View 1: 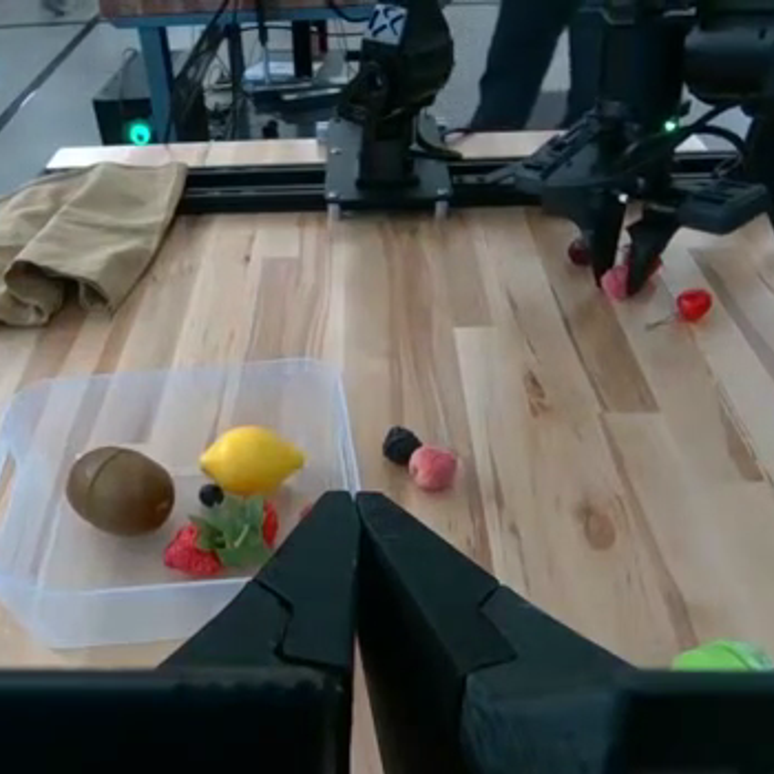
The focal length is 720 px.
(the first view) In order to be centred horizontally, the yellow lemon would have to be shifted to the right.
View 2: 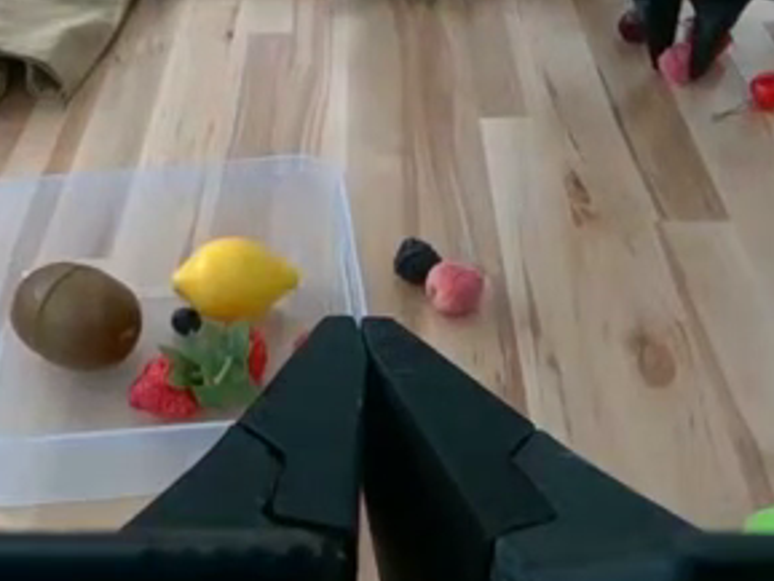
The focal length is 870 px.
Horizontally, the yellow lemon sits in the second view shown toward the left.
